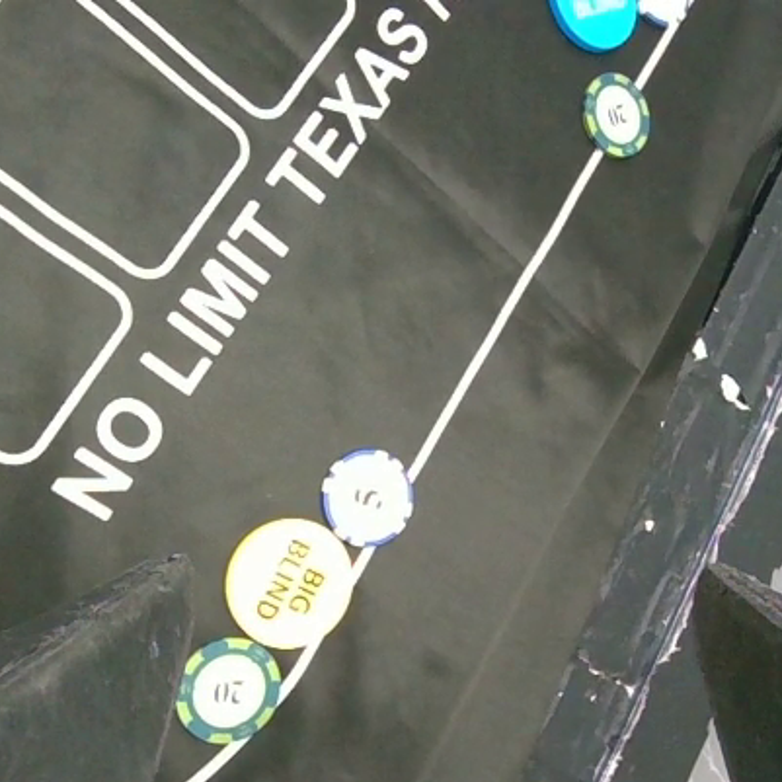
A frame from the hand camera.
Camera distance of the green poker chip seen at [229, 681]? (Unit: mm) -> 319 mm
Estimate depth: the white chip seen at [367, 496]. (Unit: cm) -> 34.7 cm
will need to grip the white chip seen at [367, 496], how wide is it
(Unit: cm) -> 3.8 cm
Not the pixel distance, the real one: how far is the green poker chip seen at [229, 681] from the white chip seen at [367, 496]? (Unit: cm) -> 9.0 cm
